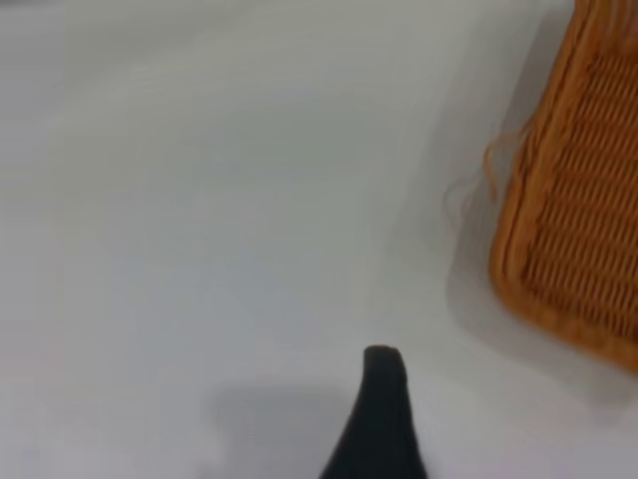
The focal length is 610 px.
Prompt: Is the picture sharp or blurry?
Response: Somewhat blurry

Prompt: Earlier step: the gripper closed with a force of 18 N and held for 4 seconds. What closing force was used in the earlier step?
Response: 18 N

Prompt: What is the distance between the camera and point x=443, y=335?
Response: 46.1 centimetres

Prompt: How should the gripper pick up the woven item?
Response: Grip it gently by its raised rim so the weave isn't crushed.

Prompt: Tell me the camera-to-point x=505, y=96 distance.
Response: 52.5 centimetres

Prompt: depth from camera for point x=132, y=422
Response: 44.5 centimetres

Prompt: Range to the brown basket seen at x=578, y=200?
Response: 45.3 centimetres

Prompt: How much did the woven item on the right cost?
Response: I can't tell its price from a photo.

